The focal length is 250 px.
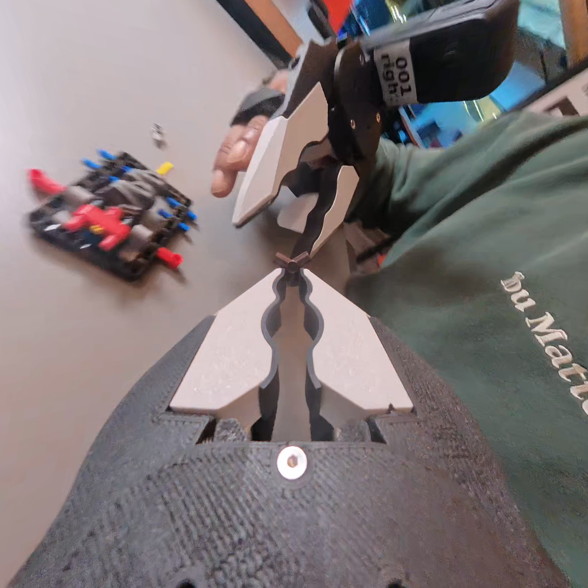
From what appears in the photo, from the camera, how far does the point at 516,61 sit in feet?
13.324

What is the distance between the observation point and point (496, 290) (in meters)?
0.214

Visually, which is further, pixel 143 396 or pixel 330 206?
pixel 330 206

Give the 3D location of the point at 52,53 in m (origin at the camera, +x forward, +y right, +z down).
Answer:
(0.179, -0.176, -0.175)

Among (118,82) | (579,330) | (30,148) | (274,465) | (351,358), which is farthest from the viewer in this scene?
(118,82)

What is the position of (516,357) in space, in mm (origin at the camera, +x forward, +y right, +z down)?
(185, 167, 48)

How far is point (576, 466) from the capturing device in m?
0.147

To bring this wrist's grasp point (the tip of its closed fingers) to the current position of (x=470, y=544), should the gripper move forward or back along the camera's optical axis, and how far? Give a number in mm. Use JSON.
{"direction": "back", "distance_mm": 112}

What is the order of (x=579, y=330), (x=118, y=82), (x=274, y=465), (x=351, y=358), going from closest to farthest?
(x=274, y=465) < (x=351, y=358) < (x=579, y=330) < (x=118, y=82)

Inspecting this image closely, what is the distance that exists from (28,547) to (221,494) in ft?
0.369

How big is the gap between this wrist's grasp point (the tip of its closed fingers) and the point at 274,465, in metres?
0.114

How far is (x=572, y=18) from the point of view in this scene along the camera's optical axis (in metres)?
3.327

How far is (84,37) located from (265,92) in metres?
0.183

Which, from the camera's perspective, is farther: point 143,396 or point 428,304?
point 428,304

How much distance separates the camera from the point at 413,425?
2.40 inches

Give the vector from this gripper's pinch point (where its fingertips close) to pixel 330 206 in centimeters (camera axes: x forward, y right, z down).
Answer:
(2.9, 2.7, -5.0)

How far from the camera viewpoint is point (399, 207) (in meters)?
0.395

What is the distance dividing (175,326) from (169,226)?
0.073 m

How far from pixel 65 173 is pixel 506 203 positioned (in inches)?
14.65

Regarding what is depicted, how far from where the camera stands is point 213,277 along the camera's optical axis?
0.645 ft

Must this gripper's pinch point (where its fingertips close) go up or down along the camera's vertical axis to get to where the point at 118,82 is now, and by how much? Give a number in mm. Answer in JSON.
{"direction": "up", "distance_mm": 166}

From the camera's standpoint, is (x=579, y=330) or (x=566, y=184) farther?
(x=566, y=184)

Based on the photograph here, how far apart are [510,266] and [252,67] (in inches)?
19.40

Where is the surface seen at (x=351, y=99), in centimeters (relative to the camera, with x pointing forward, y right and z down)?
(16.9, 3.9, -13.4)

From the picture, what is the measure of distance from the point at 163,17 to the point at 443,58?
0.349 m

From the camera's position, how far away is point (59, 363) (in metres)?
0.117

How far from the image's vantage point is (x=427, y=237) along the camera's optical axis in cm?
28.4
